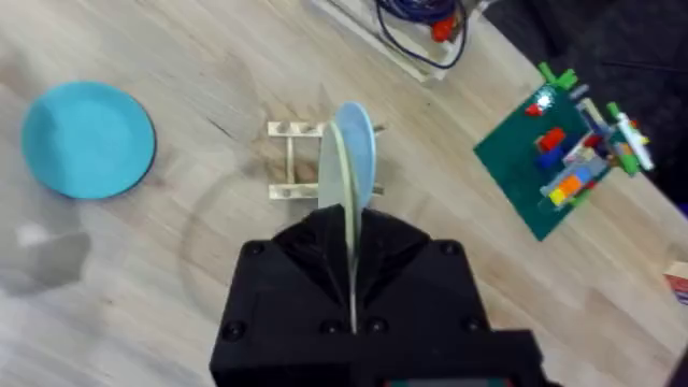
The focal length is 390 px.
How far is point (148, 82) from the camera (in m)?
0.404
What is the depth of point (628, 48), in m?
1.699
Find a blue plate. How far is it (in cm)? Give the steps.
Pixel: (87, 132)
Edge pixels: (89, 82), (89, 198)
Span in the image = 198 - 82 = 116 px
Real span ≈ 11.4 cm
Distance from the camera = focal length * real span / span in the image = 390 * 11.4 / 116 = 38.3 cm
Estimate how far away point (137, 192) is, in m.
0.405
